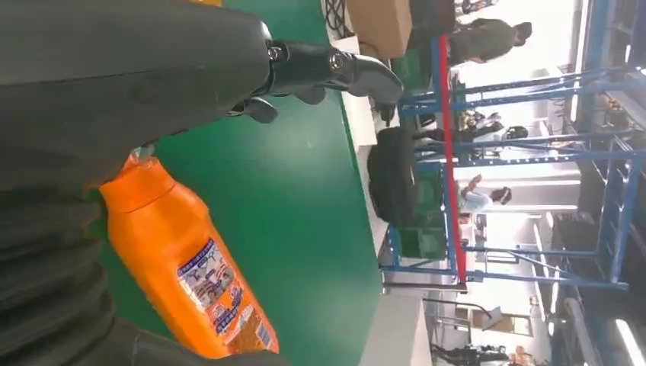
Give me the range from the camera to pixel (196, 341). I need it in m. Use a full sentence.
Along the camera's viewing axis, pixel (196, 341) is 0.263 m out.

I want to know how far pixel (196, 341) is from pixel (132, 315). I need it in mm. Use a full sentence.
The distance of pixel (196, 341) from pixel (132, 315) is about 54 mm.

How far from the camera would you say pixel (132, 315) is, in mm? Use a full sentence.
Pixel (132, 315) sits 247 mm from the camera.

